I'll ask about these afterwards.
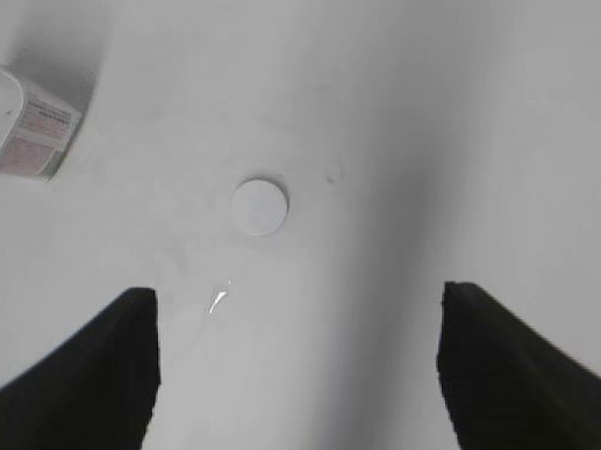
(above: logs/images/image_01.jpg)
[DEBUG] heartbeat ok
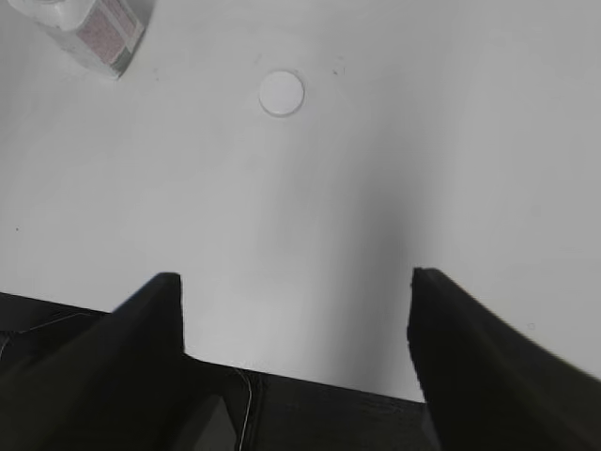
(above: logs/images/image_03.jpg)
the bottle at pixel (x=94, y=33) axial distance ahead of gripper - 0.261 meters
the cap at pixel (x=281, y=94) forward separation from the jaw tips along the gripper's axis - 0.309 meters
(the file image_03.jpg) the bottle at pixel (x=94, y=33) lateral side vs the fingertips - left
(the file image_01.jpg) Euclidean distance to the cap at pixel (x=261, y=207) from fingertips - 0.271 meters
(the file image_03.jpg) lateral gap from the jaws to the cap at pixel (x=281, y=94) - left by 0.009 meters
